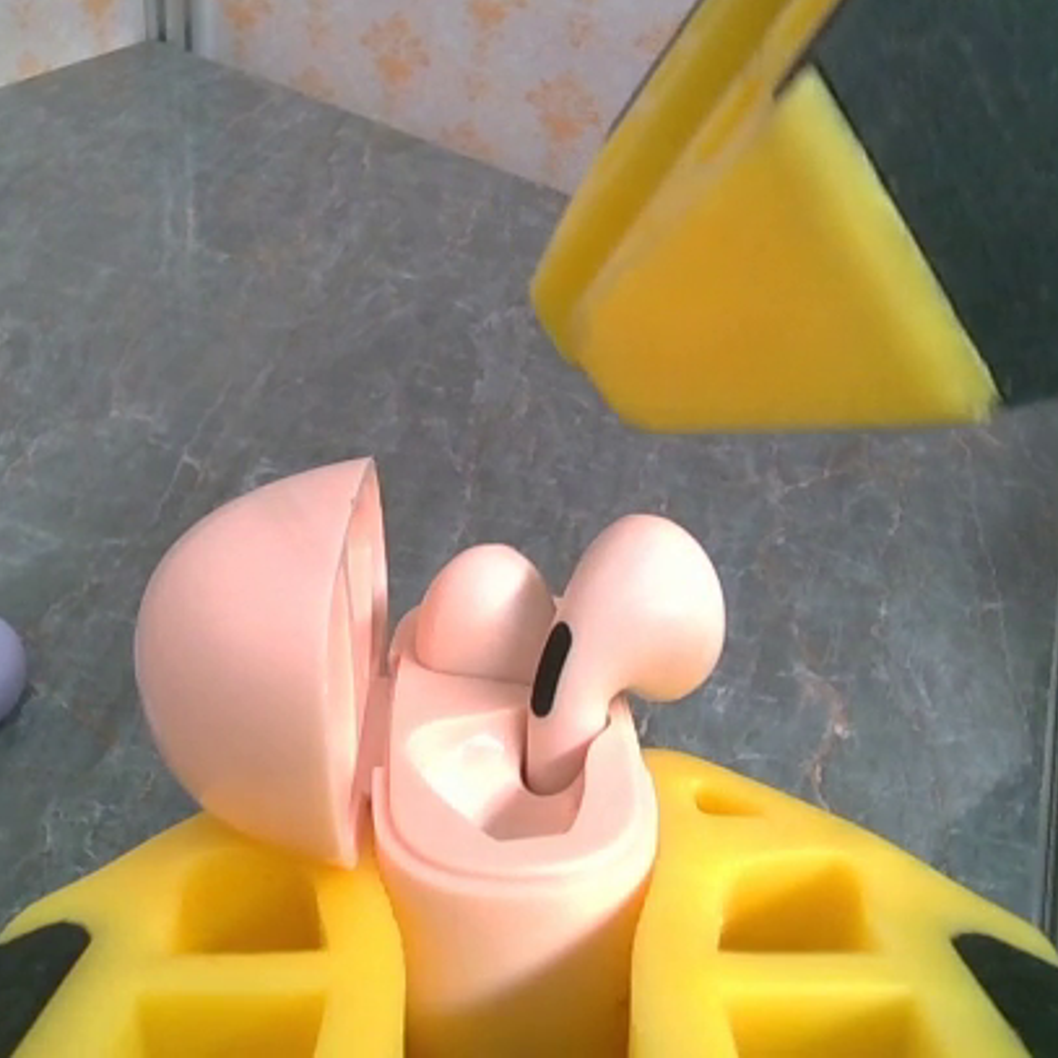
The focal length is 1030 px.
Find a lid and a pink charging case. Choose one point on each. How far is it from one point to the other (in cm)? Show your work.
Lid: at (258, 653), depth ≈ 6.7 cm
Pink charging case: at (492, 853), depth ≈ 6.8 cm
Offset in the image plane ≈ 2.1 cm
Depth offset = 6.8 - 6.7 = 0.1 cm
Straight-line distance = sqrt(offset in the image plane^2 + depth offset^2) = sqrt(2.1^2 + 0.1^2) = 2.1 cm
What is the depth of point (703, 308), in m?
0.100
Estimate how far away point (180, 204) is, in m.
0.603
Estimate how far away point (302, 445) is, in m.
0.457
